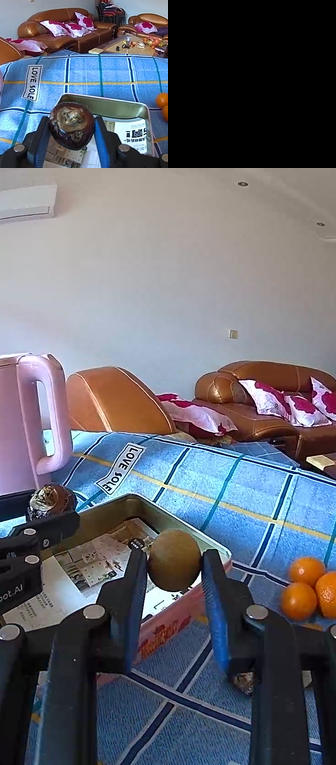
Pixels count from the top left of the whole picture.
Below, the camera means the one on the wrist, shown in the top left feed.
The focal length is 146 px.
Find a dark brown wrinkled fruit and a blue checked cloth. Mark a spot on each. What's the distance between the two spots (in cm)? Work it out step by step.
Dark brown wrinkled fruit: at (72, 125), depth ≈ 10.5 cm
Blue checked cloth: at (76, 73), depth ≈ 33.6 cm
Difference across the image ≈ 5.6 cm
Depth difference = 33.6 - 10.5 = 23.1 cm
Distance = √(difference across the image² + depth difference²) = √(5.6² + 23.1²) = 23.8 cm
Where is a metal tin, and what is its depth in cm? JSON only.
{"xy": [107, 105], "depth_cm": 24.4}
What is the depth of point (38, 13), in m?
2.415
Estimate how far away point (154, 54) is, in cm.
148.1
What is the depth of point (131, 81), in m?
0.325
